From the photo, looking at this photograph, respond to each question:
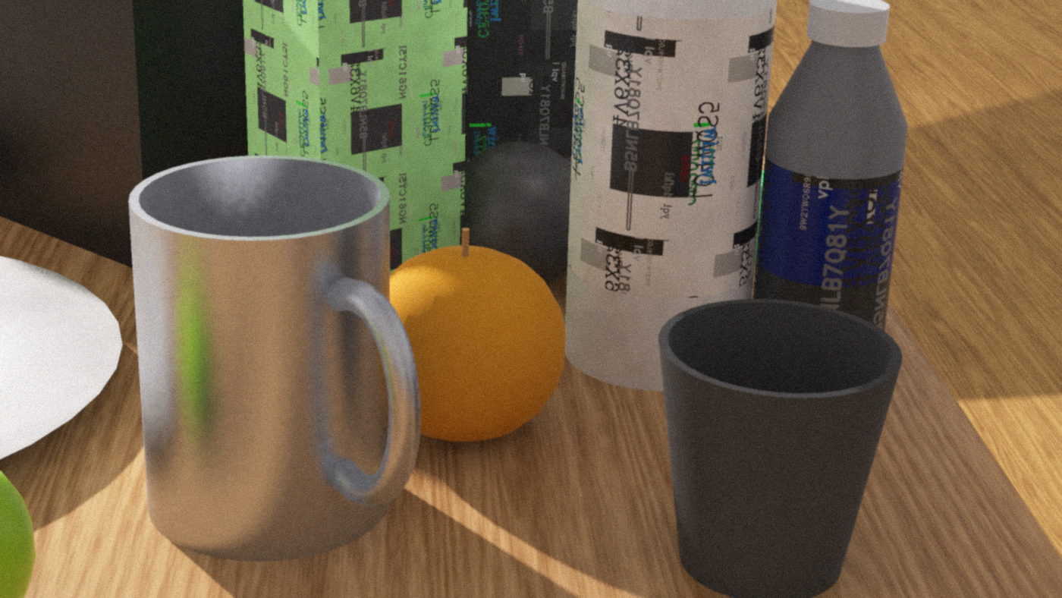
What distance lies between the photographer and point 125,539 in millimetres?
579

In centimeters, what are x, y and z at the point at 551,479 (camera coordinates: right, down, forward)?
(0.7, 6.5, 62.6)

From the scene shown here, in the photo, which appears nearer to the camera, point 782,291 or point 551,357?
point 551,357

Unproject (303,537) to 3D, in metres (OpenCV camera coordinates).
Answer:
(-0.074, 0.078, 0.569)

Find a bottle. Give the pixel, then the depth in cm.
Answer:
[834, 168], 66.3 cm

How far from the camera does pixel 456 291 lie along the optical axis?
2.026 ft

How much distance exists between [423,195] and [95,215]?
0.564ft

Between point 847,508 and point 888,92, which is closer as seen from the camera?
point 847,508

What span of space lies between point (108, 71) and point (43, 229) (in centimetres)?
10.6

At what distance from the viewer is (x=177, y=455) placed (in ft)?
1.846

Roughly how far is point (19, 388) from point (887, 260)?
13.28 inches

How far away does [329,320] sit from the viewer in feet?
1.790

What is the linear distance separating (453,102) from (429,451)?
0.162m

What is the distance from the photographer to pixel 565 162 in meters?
0.771

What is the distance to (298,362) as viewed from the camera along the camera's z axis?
54.5 cm

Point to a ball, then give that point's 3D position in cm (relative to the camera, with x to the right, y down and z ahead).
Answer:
(520, 205), at (-0.4, -4.0, 74.9)

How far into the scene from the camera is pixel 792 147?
0.669 m

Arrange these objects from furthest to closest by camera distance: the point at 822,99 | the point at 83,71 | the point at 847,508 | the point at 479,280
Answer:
the point at 83,71
the point at 822,99
the point at 479,280
the point at 847,508

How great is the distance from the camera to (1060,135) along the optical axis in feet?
11.964
